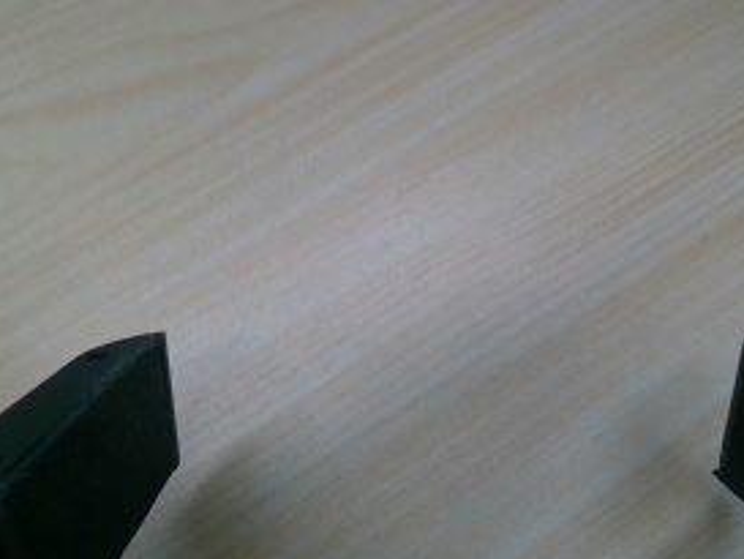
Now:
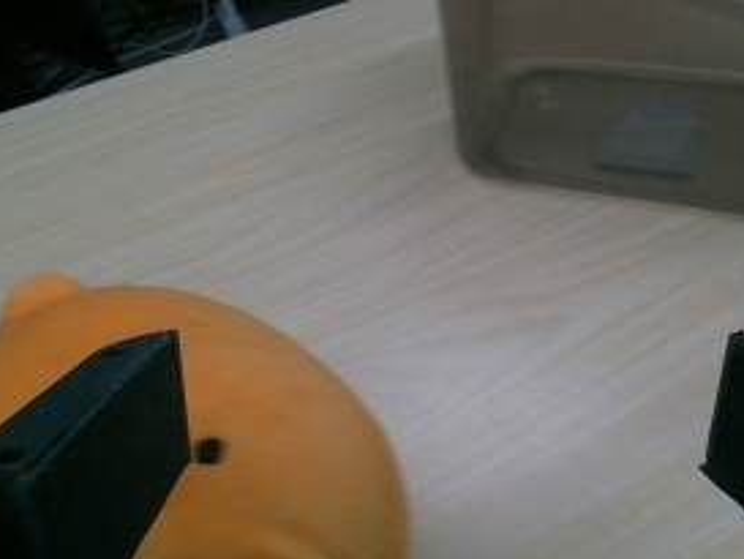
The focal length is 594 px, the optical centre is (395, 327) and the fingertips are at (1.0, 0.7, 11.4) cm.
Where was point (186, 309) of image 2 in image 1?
out of view
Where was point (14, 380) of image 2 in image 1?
out of view
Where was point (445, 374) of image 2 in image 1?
[40, 159]
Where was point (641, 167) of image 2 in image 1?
out of view
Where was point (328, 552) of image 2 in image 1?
out of view
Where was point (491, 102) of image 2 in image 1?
out of view
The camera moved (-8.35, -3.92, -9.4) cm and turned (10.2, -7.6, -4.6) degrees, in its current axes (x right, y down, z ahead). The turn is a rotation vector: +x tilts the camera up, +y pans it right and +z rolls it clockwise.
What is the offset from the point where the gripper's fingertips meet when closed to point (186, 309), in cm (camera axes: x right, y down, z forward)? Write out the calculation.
Same point in image 1: out of view, so can't triangulate
Estimated depth ≈ 15.1 cm
Right of the camera = (x - centre x) · depth / focal length = (186 - 395) · 15.1 / 594 = -5.3 cm
Down from the camera = (y - centre y) · depth / focal length = (309 - 327) · 15.1 / 594 = -0.5 cm
From the fingertips = (right, down, depth) - fingertips = (-5.3, -0.5, 15.1) - (1.0, 0.7, 11.4) = (-6.3, -1.2, 3.7) cm
Between the fingers? no
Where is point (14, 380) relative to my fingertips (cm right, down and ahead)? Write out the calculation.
Same point in image 1: out of view, so can't triangulate
Estimated depth ≈ 12.3 cm
Right of the camera = (x - centre x) · depth / focal length = (14 - 395) · 12.3 / 594 = -7.9 cm
Down from the camera = (y - centre y) · depth / focal length = (380 - 327) · 12.3 / 594 = 1.1 cm
From the fingertips = (right, down, depth) - fingertips = (-7.9, 1.1, 12.3) - (1.0, 0.7, 11.4) = (-8.9, 0.4, 0.9) cm
Between the fingers? no
